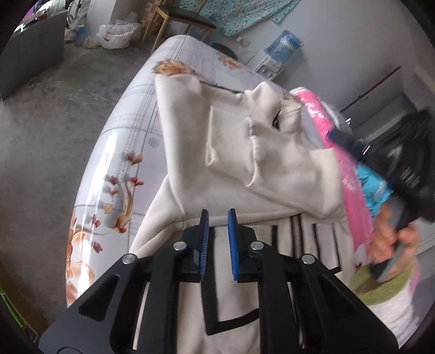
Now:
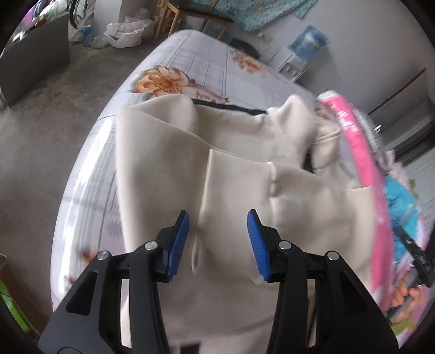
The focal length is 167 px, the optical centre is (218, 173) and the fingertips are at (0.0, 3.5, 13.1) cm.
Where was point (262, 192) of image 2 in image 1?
[244, 132]
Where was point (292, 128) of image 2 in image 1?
[262, 102]
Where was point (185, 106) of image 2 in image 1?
[194, 81]
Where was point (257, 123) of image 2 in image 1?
[238, 98]
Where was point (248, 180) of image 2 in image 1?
[235, 124]
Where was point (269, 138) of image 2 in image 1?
[246, 108]
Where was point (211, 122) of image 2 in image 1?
[208, 95]
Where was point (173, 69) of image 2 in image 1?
[180, 62]
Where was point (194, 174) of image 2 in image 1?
[204, 115]
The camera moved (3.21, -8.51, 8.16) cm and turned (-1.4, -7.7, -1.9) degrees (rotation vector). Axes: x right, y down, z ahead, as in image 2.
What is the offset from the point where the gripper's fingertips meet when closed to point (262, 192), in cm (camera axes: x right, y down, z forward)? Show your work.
In image 1: (244, 132)
Lens distortion: small
Without the rotation = (244, 132) rotated by (1.4, 7.7, 1.9) degrees = (269, 128)
Shift in y = 128 - 192 = -64 px
Pixels from centre = 128 - 173 = -45 px
Depth = (focal length × move down - pixels from centre × move ahead) / shift = (167 × (-8.51) - (-45) × 8.16) / (-64) = (-1421.17 - (-367.2)) / (-64) = -1053.97 / (-64) = 16.5 cm
Right of the camera = (x - centre x) × depth / focal length = (262 - 218) × 16.5 / 167 = 4.3 cm
Down from the camera = (y - centre y) × depth / focal length = (192 - 173) × 16.5 / 167 = 1.9 cm
From the fingertips = (right, down, depth) - fingertips = (4.3, 1.9, 16.5) - (0.0, 3.5, 13.1) = (4.3, -1.6, 3.4) cm
Between the fingers? no
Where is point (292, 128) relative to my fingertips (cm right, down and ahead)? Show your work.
In image 1: (262, 102)
Lens distortion: too large to triangulate
Depth ≈ 20.6 cm
Right of the camera ≈ 10.1 cm
Down from the camera ≈ -6.0 cm
From the fingertips = (right, down, depth) - fingertips = (10.1, -6.0, 20.6) - (0.0, 3.5, 13.1) = (10.1, -9.5, 7.5) cm
Between the fingers? no
